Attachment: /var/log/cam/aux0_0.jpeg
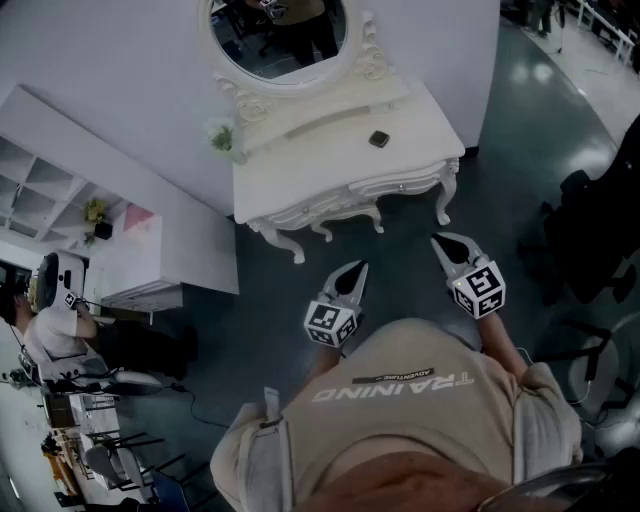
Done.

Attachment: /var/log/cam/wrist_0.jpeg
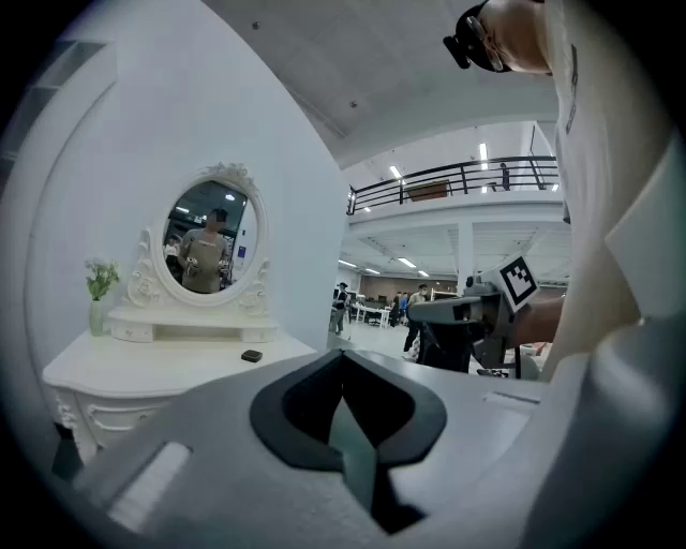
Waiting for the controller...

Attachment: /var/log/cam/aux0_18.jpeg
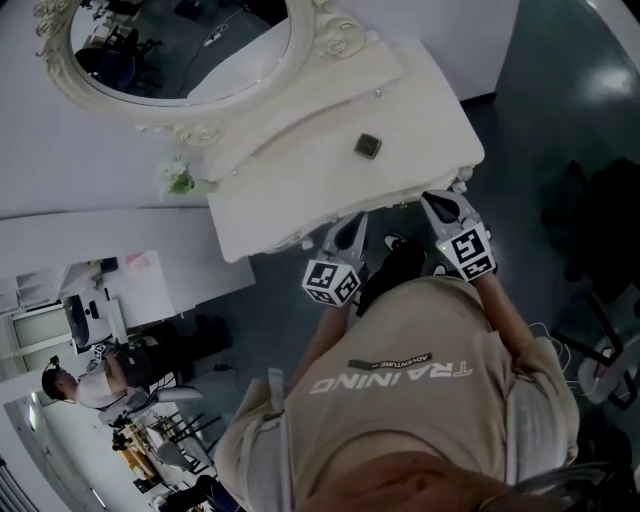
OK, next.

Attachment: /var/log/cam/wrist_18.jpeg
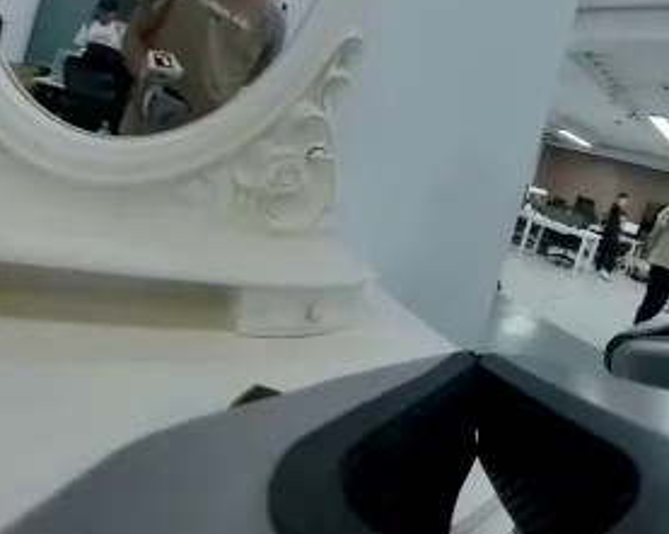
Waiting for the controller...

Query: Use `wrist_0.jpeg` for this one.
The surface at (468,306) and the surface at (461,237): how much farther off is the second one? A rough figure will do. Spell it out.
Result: Two hundred six centimetres
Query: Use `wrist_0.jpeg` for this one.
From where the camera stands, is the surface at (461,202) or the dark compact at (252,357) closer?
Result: The dark compact at (252,357)
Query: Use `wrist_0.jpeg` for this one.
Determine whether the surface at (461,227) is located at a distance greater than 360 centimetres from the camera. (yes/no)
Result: No
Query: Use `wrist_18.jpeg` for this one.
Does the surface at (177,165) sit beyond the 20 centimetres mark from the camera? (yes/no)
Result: Yes
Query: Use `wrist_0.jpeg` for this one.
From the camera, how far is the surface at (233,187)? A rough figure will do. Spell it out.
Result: Seventy-one centimetres
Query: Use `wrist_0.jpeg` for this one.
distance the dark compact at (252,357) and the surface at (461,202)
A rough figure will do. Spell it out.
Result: Three hundred twenty-seven centimetres
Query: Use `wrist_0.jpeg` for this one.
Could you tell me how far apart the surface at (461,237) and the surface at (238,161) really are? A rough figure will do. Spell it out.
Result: Two hundred ninety-two centimetres
